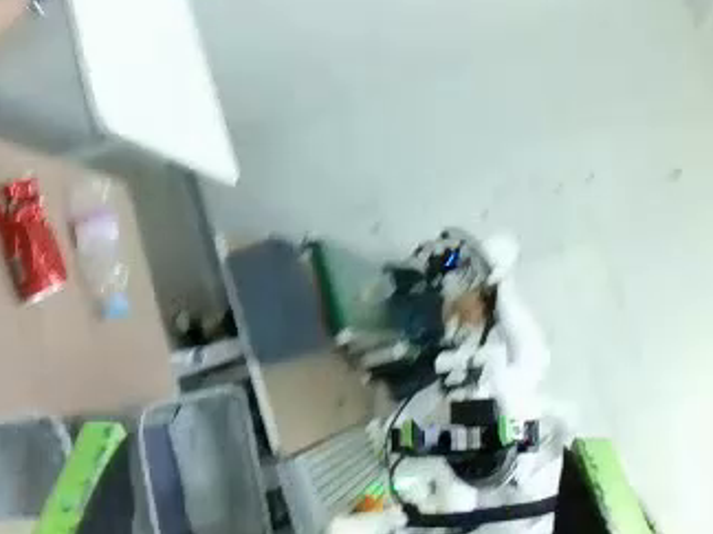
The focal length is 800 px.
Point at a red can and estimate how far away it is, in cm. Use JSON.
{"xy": [27, 242], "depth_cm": 79.1}
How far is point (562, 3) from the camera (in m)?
3.312
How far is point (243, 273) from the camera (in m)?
1.951
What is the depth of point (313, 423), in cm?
215.0
